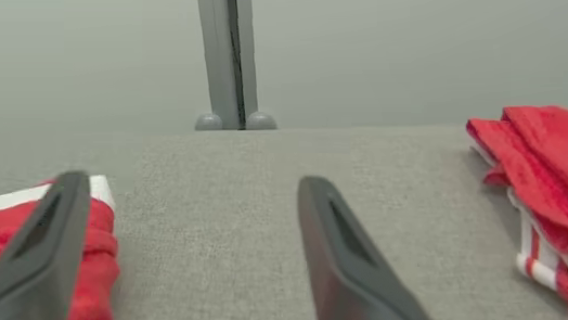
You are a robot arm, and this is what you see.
If you measured from the camera, how much farther would the spot at (153, 46) be than the spot at (433, 281)? Reply in plain English.
=> The spot at (153, 46) is more remote from the camera than the spot at (433, 281) by 16.5 inches.
From the camera's point of view, is the spot at (194, 195) or the spot at (133, 153) farther away? Reply in plain English.
=> Between the spot at (133, 153) and the spot at (194, 195), the greater distance from the camera belongs to the spot at (133, 153).
Estimate the true distance between the spot at (490, 251) and the spot at (385, 21). Reply in plain English.
=> Measured in 3D, the distance from the spot at (490, 251) to the spot at (385, 21) is 17.2 inches.
Say the depth of the spot at (490, 251). Reply in plain English.
=> Relative to the camera, the spot at (490, 251) sits at a depth of 11.2 inches.
From this vantage point, how far off is the spot at (528, 296)? Reply in plain English.
=> Seen from the camera, the spot at (528, 296) lies at a depth of 10.1 inches.
How long would a straight line from the spot at (153, 46) to the spot at (528, 296) be? Reply in plain English.
=> Measured in 3D, the distance from the spot at (153, 46) to the spot at (528, 296) is 21.8 inches.
Checking: how far is the spot at (385, 21) from my camera right now? Reply in plain English.
=> The spot at (385, 21) sits 26.2 inches from the camera.
